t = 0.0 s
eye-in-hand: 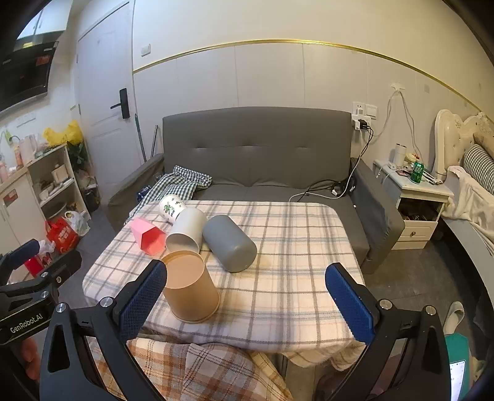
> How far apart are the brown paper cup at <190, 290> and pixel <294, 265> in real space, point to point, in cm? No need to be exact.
20 cm
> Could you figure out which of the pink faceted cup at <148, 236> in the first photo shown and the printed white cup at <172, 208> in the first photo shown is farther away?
the printed white cup
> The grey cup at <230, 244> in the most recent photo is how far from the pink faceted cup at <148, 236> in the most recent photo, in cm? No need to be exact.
19 cm
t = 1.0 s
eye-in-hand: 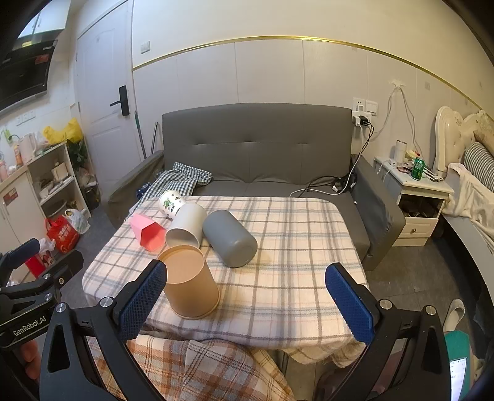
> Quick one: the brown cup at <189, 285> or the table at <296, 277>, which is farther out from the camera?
the table
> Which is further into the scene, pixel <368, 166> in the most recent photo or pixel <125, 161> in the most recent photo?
pixel <125, 161> in the most recent photo
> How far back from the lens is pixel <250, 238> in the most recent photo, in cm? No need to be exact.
32 cm
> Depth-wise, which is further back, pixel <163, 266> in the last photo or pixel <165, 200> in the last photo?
pixel <165, 200> in the last photo
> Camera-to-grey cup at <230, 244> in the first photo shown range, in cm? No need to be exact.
32 cm
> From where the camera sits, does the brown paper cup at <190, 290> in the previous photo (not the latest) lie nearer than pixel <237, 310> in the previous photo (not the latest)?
yes
